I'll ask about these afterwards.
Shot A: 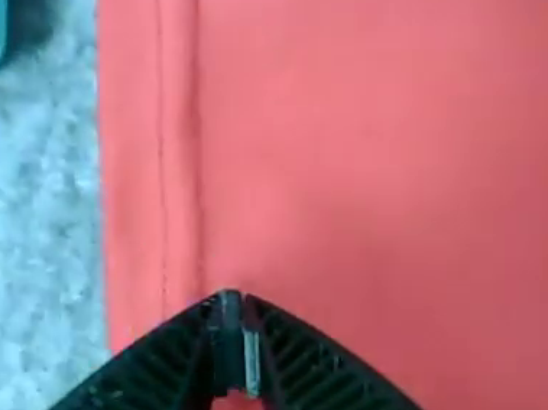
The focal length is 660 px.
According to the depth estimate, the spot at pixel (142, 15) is 12.8 cm from the camera.
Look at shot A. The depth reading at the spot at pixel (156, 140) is 12.9 cm.
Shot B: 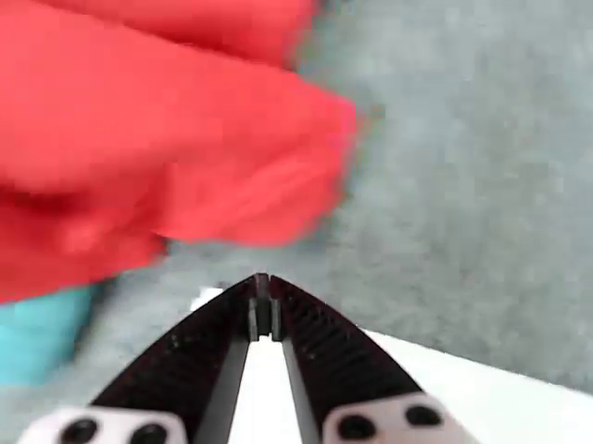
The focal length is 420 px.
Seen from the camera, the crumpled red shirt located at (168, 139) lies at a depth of 9.4 cm.
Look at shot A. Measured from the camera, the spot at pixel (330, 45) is 12.8 cm away.
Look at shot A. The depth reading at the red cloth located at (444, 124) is 12.8 cm.
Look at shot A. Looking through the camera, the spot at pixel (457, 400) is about 13.0 cm away.
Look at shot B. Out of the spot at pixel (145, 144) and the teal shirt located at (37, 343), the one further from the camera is the teal shirt located at (37, 343).
